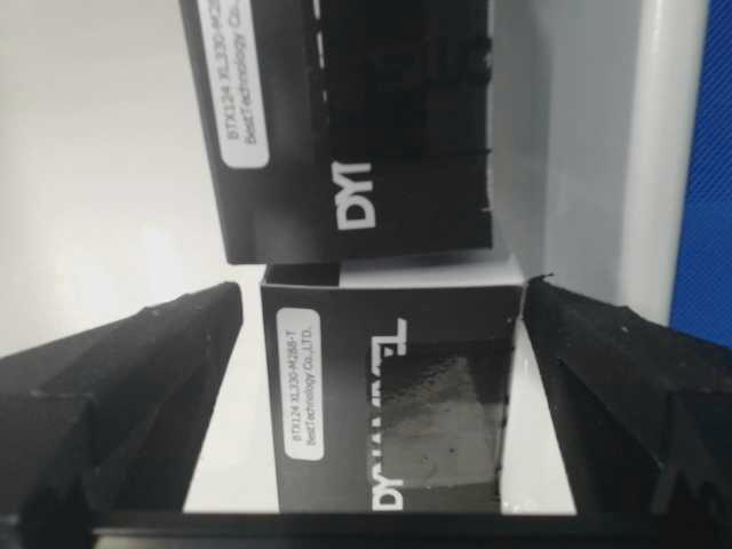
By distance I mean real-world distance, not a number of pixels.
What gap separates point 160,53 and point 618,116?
103mm

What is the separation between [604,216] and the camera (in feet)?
0.499

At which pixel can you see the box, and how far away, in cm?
(388, 400), 14.2 cm

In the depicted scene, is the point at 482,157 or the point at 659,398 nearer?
the point at 659,398

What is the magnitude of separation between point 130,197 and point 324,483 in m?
0.090

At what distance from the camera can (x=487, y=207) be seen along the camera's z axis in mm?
124

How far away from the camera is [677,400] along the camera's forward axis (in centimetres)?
8.7

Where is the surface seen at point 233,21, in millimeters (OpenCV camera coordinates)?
(-19, -39, 109)

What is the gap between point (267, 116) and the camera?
0.381 ft

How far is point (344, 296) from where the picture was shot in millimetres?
132

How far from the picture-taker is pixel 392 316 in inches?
5.25

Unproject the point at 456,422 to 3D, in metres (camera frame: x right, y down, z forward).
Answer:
(0.019, 0.027, 0.145)

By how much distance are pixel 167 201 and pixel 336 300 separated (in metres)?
0.077

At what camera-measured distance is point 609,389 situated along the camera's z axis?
0.108 meters

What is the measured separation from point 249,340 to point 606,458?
11.3 cm

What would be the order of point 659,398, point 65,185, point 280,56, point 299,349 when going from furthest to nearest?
point 65,185, point 299,349, point 280,56, point 659,398

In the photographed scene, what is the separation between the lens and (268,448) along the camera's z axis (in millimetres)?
224

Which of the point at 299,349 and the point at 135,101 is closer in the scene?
the point at 299,349
